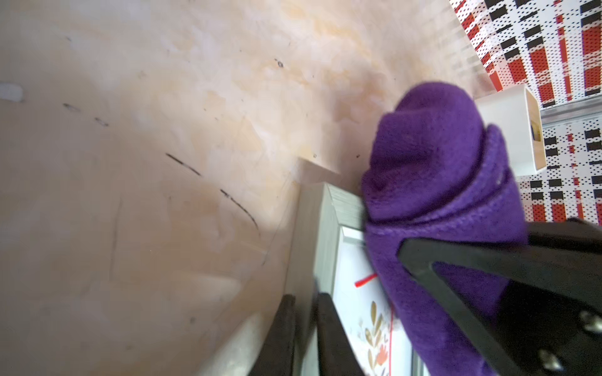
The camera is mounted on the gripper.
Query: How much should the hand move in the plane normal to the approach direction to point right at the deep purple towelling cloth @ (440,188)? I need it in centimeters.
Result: 6.1 cm to the right / 4.5 cm up.
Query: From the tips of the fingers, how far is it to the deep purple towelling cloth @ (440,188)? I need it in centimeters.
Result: 7.8 cm.
